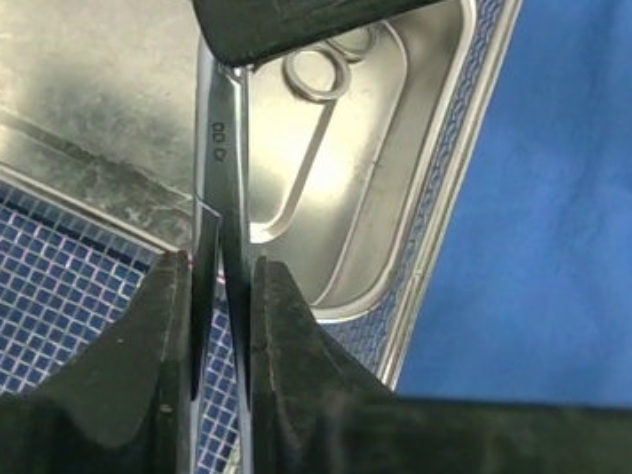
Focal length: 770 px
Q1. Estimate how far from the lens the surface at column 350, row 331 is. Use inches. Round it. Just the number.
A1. 10

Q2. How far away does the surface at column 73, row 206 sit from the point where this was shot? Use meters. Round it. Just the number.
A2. 0.23

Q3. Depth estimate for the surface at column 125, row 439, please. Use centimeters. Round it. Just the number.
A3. 6

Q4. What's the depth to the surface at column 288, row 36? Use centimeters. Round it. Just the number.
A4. 10

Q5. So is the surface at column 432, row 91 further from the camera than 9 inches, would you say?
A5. yes

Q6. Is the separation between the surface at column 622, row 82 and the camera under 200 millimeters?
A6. no

